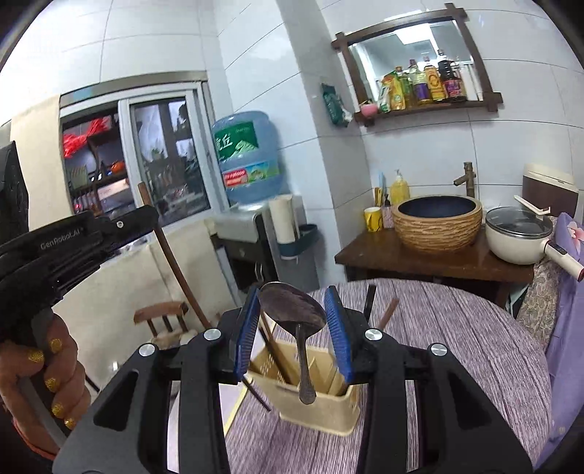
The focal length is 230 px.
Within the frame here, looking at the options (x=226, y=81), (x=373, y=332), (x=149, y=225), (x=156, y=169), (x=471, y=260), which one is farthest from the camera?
(x=226, y=81)

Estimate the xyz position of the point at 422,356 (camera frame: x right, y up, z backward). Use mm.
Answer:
(49, -46, -65)

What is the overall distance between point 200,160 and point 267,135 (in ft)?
1.254

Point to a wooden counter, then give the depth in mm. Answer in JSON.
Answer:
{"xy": [419, 259], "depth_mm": 692}

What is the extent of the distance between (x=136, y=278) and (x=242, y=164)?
0.661 meters

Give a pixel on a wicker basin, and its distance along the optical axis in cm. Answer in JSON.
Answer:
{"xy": [438, 222], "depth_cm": 60.3}

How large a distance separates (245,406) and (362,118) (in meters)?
1.186

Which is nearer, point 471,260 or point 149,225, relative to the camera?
point 149,225

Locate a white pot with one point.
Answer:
(516,241)

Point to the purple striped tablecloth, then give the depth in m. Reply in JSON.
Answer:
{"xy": [456, 346], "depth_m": 0.324}

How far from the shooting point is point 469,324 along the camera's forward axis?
0.356 metres

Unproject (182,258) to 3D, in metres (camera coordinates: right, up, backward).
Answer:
(-0.503, -0.105, -0.937)

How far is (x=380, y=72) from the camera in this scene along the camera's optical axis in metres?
0.847

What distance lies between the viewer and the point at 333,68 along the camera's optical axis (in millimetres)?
892

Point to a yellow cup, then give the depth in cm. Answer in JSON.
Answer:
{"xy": [372, 218], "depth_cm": 103.1}

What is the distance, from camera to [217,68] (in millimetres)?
961

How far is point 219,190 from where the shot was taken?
109.3 cm

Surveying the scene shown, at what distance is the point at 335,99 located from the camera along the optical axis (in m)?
0.823

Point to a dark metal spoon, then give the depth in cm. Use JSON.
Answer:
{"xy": [294, 310], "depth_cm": 12.1}

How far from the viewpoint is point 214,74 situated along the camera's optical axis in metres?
0.957

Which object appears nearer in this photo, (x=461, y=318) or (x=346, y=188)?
(x=461, y=318)

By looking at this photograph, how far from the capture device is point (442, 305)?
45.0 cm

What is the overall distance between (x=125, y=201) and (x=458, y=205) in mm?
1536
